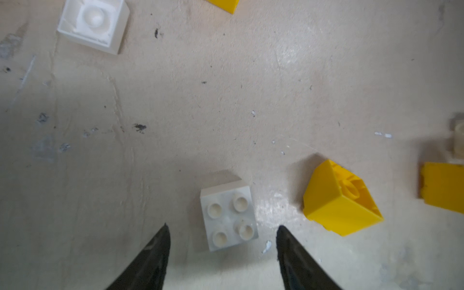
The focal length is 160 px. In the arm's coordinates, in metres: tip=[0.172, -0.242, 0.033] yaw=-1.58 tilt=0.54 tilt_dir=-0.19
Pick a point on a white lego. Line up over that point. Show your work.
White lego: pixel (226, 200)
Spot straight below the gripper: (221, 230)
Error right in the picture ≈ 0.004 m
Error up in the picture ≈ 0.016 m
Picture right, in the arm's axes = (cos(yaw), sin(yaw)) = (cos(-1.58), sin(-1.58)) = (-0.009, -1.000)
Picture up, in the arm's axes = (-sin(yaw), cos(yaw)) = (1.000, -0.009)
Move = error right · picture right + error up · picture up = 0.004 · (-0.009, -1.000) + 0.016 · (1.000, -0.009) = (0.016, -0.004) m
Target = tip + move = (0.172, -0.242) + (0.016, -0.004) = (0.188, -0.246) m
Length of the move = √(0.016² + (-0.004)²) = 0.016 m
Lined up to begin with (within 0.02 m)? 0.016 < 0.02, so yes
